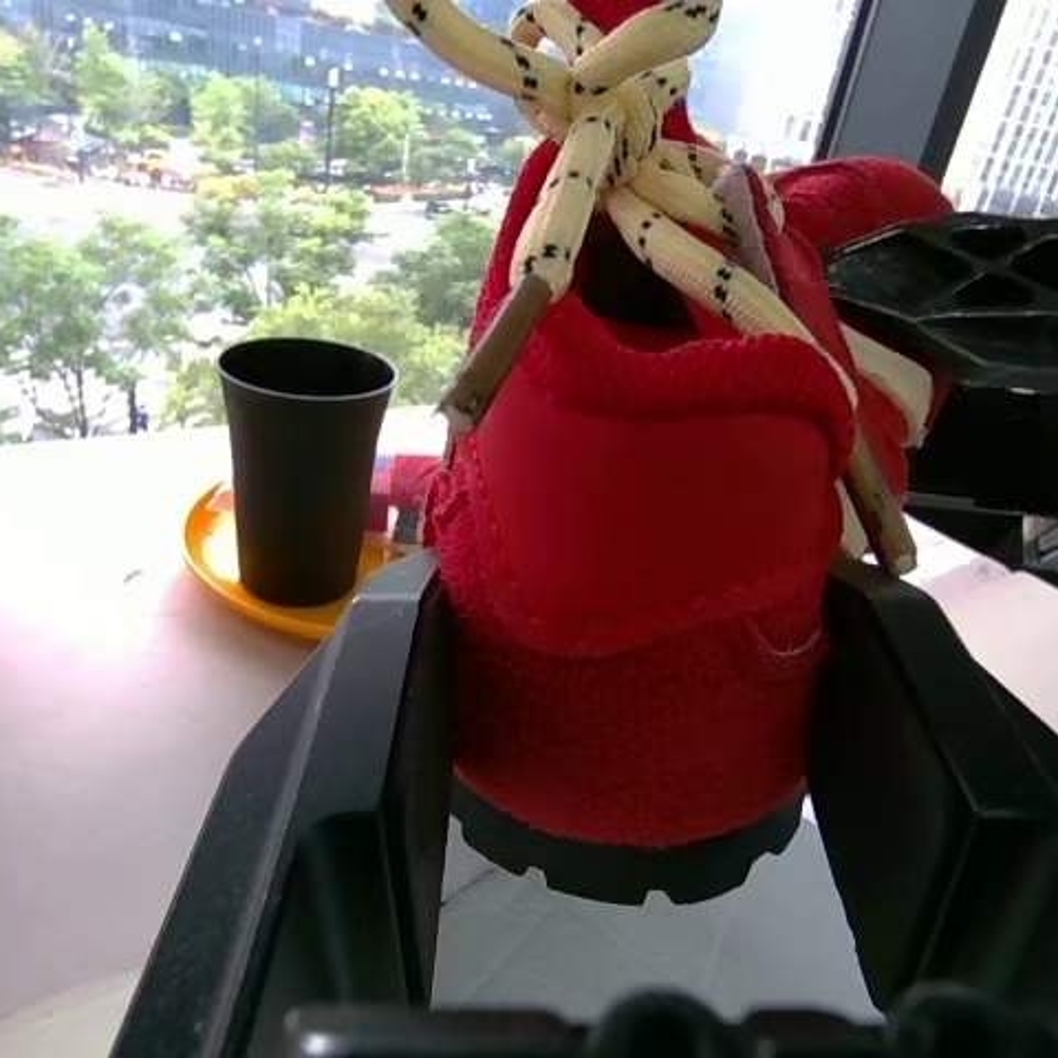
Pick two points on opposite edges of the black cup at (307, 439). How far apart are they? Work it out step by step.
Physical span ≈ 12.3 cm
Edges: (307, 340), (307, 605)
Apparent span = 605 − 340 = 265 px
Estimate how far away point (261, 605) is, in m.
0.402
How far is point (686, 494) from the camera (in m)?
0.073
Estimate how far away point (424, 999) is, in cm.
7.0
